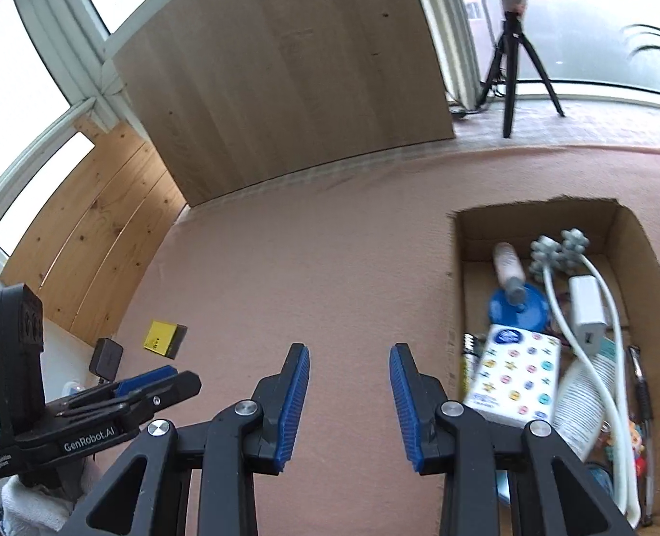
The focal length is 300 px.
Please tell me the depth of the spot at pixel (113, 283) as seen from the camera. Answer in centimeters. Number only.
45.4
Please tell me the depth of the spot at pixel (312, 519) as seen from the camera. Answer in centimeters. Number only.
16.9
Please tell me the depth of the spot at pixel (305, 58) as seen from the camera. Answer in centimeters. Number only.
35.3
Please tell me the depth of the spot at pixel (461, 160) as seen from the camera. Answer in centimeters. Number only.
34.9
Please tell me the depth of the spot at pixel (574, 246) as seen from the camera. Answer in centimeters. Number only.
17.1
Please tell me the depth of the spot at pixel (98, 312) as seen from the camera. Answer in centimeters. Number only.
41.4
